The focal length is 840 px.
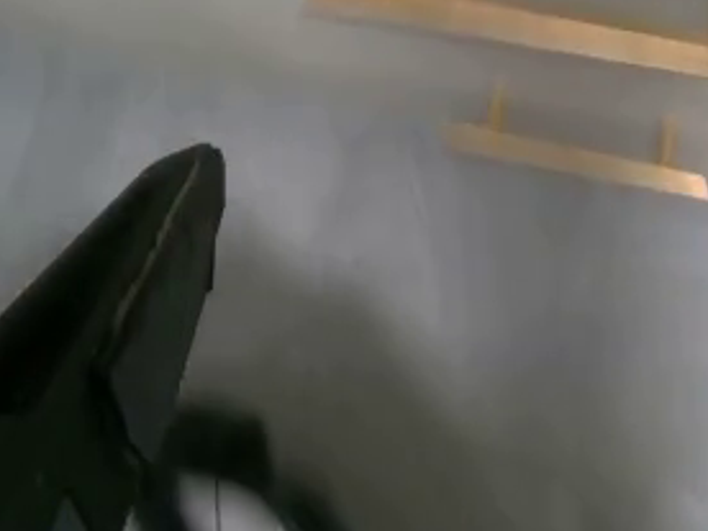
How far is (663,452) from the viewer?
59.5 cm

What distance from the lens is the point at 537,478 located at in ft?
2.039

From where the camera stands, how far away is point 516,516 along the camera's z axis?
2.064ft

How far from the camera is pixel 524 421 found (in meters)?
0.627
